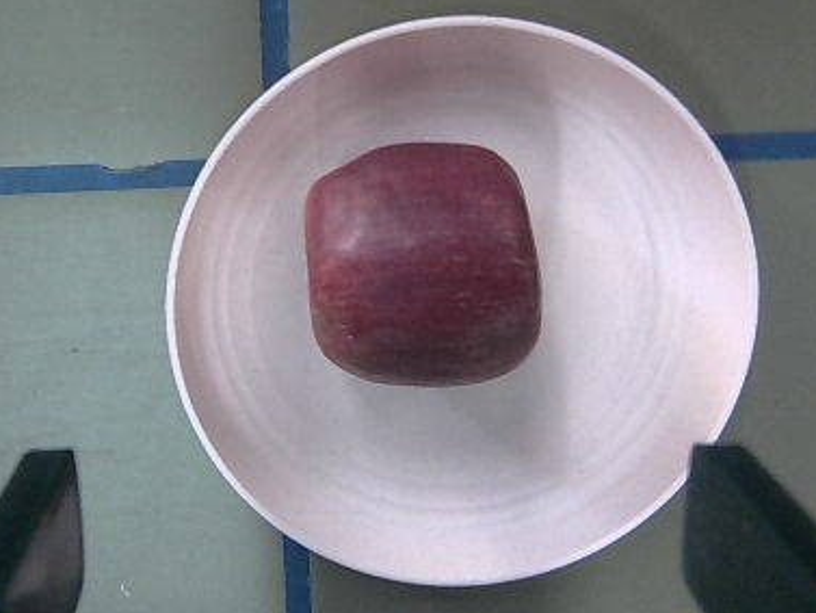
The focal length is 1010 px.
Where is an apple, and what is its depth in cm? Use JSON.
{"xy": [416, 228], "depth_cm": 28.1}
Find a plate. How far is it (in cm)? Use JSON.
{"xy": [494, 481], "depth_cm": 37.0}
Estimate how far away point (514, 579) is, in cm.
35.6
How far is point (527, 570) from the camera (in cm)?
35.6
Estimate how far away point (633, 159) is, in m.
0.340
